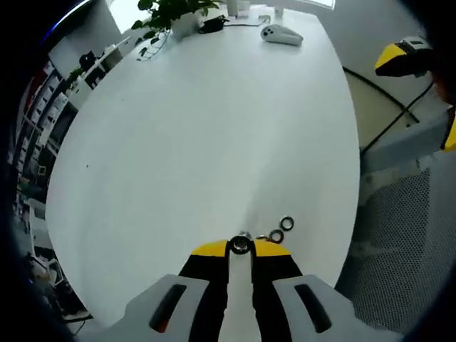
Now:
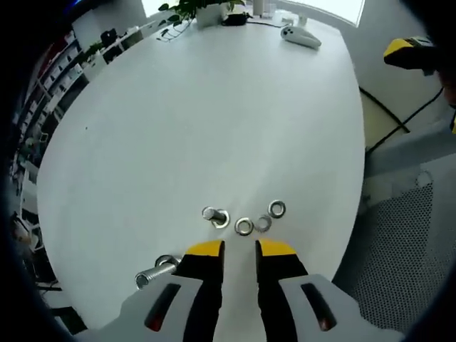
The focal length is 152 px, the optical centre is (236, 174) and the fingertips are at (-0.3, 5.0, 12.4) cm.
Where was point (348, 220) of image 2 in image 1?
[348, 222]
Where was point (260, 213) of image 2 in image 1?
[272, 227]
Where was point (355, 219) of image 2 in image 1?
[355, 221]
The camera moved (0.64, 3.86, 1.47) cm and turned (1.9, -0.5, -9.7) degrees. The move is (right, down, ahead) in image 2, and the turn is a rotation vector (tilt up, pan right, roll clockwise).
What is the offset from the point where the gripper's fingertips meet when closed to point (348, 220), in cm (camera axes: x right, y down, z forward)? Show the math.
Same point in image 1: (348, 222)
Lens distortion: too large to triangulate
Depth ~ 14.8 cm
Right of the camera ~ 14.3 cm
Down from the camera ~ 5.9 cm
Offset = (right, down, depth) - fingertips = (14.3, 5.9, 14.8) - (-0.3, 5.0, 12.4) = (14.6, 0.9, 2.4) cm
Between the fingers? no
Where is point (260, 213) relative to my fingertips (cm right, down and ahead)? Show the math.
Same point in image 1: (272, 227)
Lens distortion: too large to triangulate
Depth ~ 16.0 cm
Right of the camera = (x - centre x) * depth / focal length = (260 - 236) * 16.0 / 152 = 2.5 cm
Down from the camera = (y - centre y) * depth / focal length = (213 - 174) * 16.0 / 152 = 4.1 cm
Offset = (right, down, depth) - fingertips = (2.5, 4.1, 16.0) - (-0.3, 5.0, 12.4) = (2.8, -0.9, 3.6) cm
Between the fingers? no
